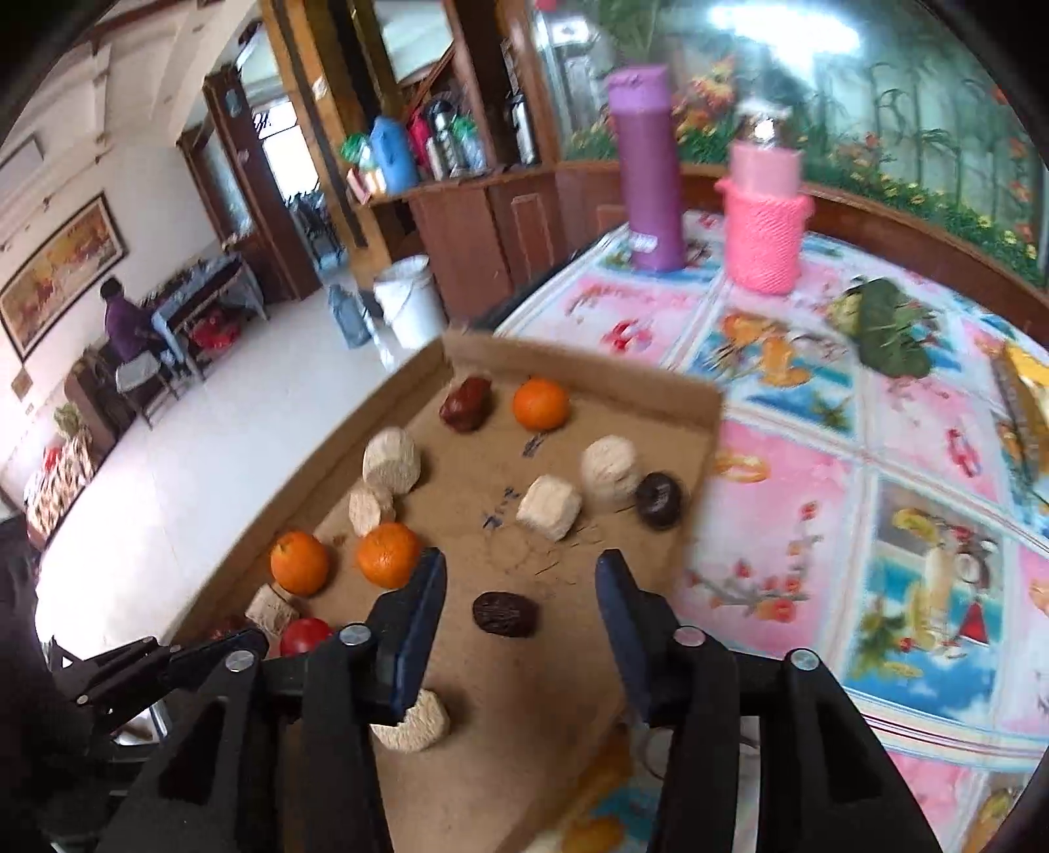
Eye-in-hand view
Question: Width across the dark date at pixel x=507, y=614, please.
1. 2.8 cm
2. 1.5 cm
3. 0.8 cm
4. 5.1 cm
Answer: 1.

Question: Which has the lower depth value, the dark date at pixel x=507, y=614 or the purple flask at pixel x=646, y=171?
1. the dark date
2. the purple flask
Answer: 1.

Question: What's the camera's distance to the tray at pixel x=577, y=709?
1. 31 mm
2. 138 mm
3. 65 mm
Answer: 2.

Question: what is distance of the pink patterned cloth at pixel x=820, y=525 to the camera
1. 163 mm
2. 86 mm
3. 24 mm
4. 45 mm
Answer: 1.

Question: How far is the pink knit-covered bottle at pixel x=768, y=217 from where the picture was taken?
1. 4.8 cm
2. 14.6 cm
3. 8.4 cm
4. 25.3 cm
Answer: 4.

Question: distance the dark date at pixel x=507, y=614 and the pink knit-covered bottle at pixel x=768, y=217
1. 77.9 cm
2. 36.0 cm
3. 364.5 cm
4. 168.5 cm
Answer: 2.

